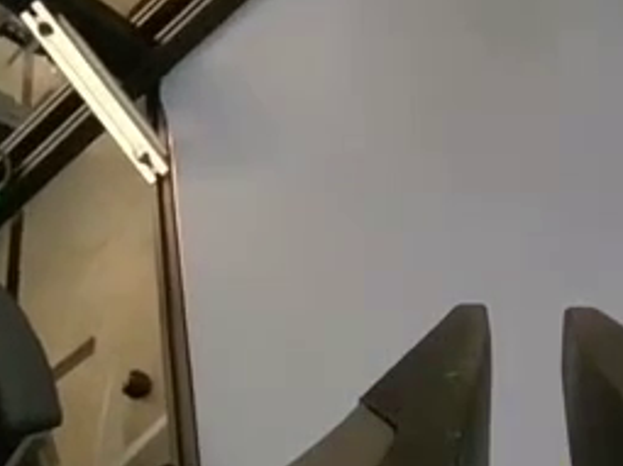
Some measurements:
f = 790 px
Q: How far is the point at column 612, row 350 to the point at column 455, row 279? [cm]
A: 32.7 cm
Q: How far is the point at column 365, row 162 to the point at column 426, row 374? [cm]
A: 43.6 cm
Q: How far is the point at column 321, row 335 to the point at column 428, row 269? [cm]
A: 7.8 cm
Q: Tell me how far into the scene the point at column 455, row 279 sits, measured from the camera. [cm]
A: 40.9 cm
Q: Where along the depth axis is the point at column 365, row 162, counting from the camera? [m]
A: 0.512 m
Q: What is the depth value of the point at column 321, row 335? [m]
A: 0.462 m
